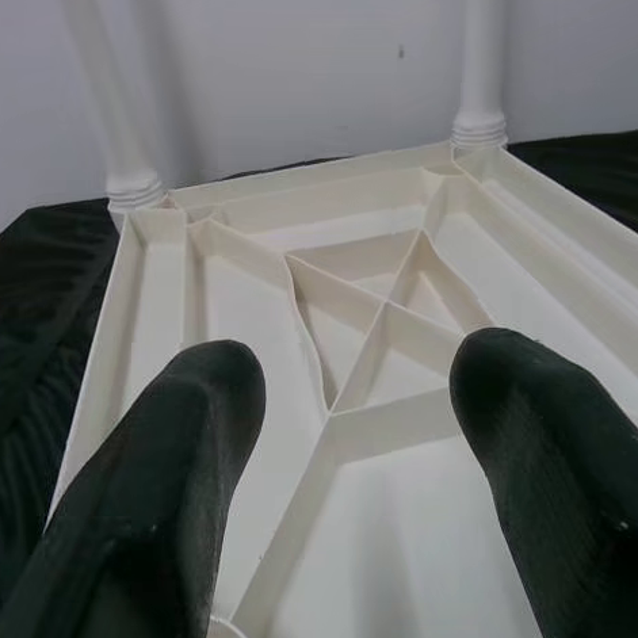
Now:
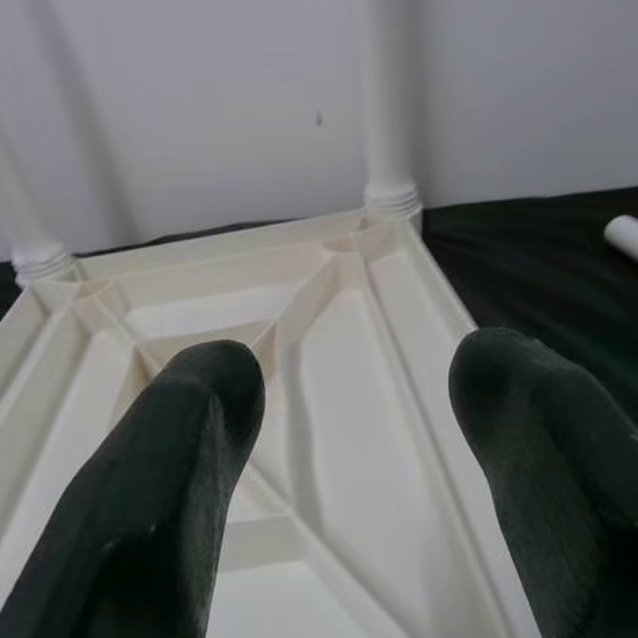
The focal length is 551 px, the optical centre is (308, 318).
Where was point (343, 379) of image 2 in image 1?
[491, 284]
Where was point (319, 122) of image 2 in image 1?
[401, 55]
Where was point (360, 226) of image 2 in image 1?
[456, 155]
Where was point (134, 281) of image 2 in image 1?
[238, 207]
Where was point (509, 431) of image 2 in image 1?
on the gripper
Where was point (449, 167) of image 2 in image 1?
[522, 102]
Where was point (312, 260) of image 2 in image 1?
[415, 185]
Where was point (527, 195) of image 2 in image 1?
[591, 132]
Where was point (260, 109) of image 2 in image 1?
[344, 39]
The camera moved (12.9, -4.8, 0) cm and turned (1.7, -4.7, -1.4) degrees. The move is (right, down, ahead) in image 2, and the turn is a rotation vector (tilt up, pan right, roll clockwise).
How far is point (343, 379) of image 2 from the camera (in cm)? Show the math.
In image 1: (491, 284)
Lens distortion: small
With the camera's turn undone = (491, 284) rotated by (-1.7, 4.7, 1.4) degrees = (543, 305)
Disparity in x = 543 - 343 = 200 px
Pixels from centre = 543 - 308 = 235 px
Depth = (focal length * move right - pixels from centre * move ahead) / disparity = (551 * 12.9 - 235 * 0) / 200 = (7107.9 - 0) / 200 = 7107.9 / 200 = 35.5 cm
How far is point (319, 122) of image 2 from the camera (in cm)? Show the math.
In image 1: (401, 55)
Lens distortion: small
With the camera's turn undone = (401, 55) rotated by (-1.7, 4.7, 1.4) degrees = (453, 73)
Disparity in x = 453 - 319 = 134 px
Pixels from centre = 453 - 308 = 145 px
Depth = (focal length * move right - pixels from centre * move ahead) / disparity = (551 * 12.9 - 145 * 0) / 134 = (7107.9 - 0) / 134 = 7107.9 / 134 = 53.0 cm
